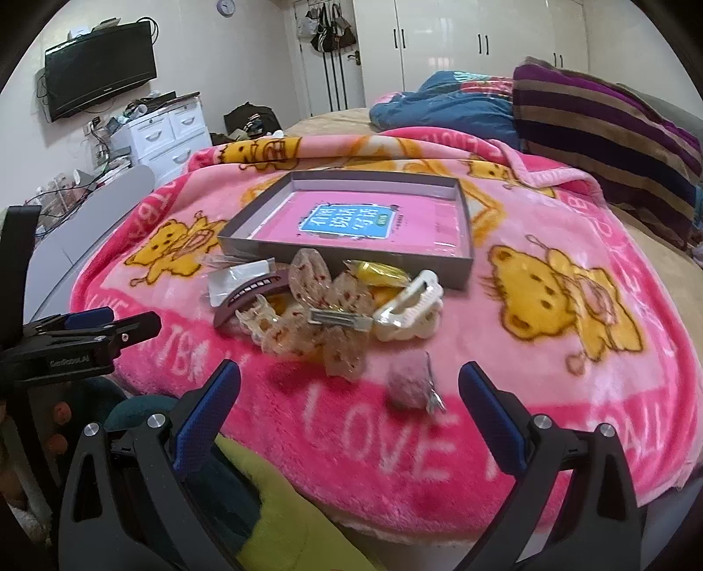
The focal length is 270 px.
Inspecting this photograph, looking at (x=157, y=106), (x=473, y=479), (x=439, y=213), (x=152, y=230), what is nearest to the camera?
(x=473, y=479)

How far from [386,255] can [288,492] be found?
22.2 cm

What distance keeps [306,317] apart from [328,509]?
0.161m

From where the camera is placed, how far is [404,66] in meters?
1.866

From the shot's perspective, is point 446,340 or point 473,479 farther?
point 446,340

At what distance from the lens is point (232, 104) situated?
5.974ft

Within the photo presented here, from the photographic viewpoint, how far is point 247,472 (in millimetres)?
153

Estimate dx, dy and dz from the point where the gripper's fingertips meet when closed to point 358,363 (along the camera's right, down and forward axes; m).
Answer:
(0.005, 0.020, 0.073)

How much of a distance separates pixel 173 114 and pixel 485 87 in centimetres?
152.2

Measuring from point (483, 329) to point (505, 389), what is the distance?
63mm

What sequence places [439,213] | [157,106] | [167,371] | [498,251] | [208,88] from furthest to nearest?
[208,88] > [157,106] > [439,213] > [498,251] > [167,371]

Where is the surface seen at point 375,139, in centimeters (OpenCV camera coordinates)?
(5.7, -33.6, 53.3)

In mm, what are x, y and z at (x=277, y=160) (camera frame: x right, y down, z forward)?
(-180, -320, 594)

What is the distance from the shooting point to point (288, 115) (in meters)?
2.688

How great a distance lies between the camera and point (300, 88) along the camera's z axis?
267.6 centimetres

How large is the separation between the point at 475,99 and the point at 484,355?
673mm

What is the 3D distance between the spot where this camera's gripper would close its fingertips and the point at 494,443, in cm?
7.7

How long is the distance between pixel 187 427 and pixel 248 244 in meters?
0.261

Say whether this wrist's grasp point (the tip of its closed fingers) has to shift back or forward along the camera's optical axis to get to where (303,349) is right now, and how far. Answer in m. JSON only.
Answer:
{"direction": "forward", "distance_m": 0.066}

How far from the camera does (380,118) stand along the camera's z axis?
821mm

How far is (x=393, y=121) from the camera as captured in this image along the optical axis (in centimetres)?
72.1

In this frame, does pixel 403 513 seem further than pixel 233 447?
No

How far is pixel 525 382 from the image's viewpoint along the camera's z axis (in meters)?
0.177

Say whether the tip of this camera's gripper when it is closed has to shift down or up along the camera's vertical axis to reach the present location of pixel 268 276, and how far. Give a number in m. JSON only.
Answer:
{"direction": "up", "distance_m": 0.050}

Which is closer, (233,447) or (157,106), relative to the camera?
(233,447)

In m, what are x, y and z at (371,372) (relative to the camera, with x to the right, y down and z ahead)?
(0.018, 0.067, 0.211)

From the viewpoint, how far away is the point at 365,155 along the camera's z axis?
0.552 m
